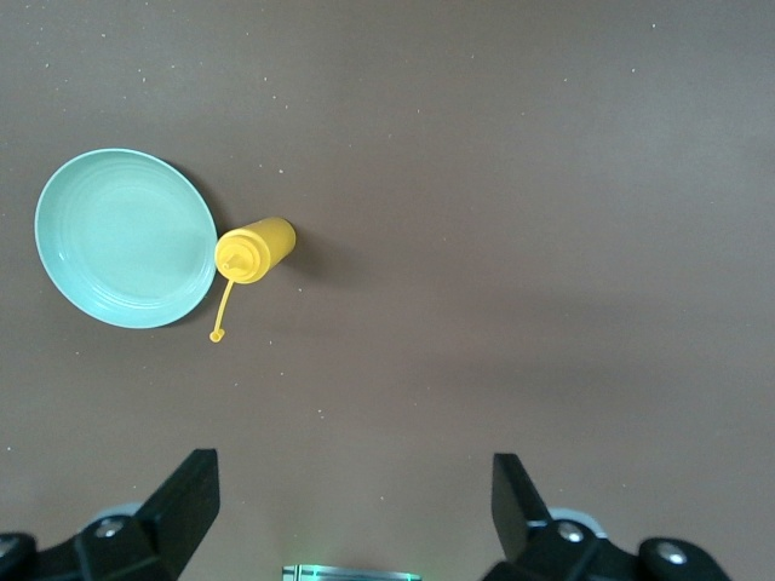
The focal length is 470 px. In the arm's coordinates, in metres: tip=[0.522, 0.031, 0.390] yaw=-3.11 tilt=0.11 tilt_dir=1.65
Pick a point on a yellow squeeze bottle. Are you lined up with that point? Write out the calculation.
Yellow squeeze bottle: pixel (251, 248)
Where the gripper would land: (375, 269)
Offset right in the image ≈ -0.099 m
Offset up in the image ≈ 0.046 m
Image right, in the arm's axes = (cos(yaw), sin(yaw)) = (cos(-3.11), sin(-3.11)) = (-1.000, -0.032)
Image up, in the arm's axes = (-sin(yaw), cos(yaw)) = (0.032, -1.000)
Move = offset right × image right + offset up × image up = -0.099 × (-1.000, -0.032) + 0.046 × (0.032, -1.000) = (0.100, -0.043) m
Target = tip + move = (0.522, 0.031) + (0.100, -0.043) = (0.622, -0.012) m
Length of the move = √(0.100² + (-0.043)²) = 0.109 m
Lined up (within 0.02 m)? 0.109 ≥ 0.02, so no
